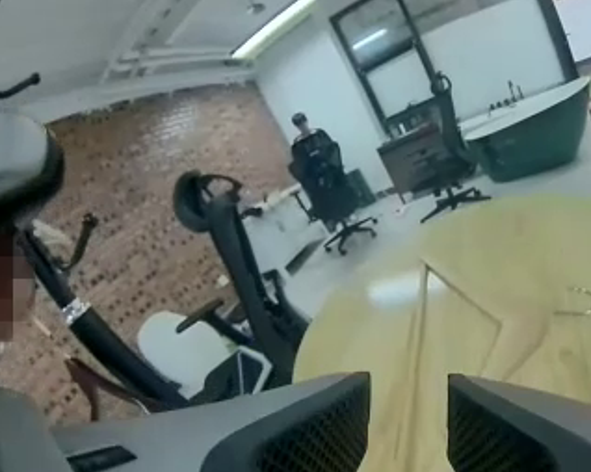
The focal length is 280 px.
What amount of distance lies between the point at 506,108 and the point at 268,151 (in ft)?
12.256

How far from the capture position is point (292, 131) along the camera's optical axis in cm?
502.2

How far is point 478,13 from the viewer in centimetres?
276.9

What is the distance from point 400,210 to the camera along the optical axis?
351.1cm

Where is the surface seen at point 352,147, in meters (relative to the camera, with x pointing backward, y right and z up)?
(-4.617, 0.891, 1.495)

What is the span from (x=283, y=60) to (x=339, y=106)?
4.196 feet

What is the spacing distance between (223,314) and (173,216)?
119.2 cm

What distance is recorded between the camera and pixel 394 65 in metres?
3.863

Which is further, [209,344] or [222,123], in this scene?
[222,123]

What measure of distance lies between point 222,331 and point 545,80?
188.03 inches

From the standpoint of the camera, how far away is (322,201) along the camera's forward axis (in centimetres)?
306.4

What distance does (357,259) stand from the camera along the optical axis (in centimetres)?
295.7

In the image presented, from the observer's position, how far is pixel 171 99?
3.576m

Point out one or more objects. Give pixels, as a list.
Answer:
- wooden clothes hanger [415,363]

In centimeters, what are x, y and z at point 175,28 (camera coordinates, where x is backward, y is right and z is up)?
(-279.0, -146.5, 215.2)

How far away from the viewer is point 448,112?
2066 mm

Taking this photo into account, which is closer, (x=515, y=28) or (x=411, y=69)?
(x=515, y=28)
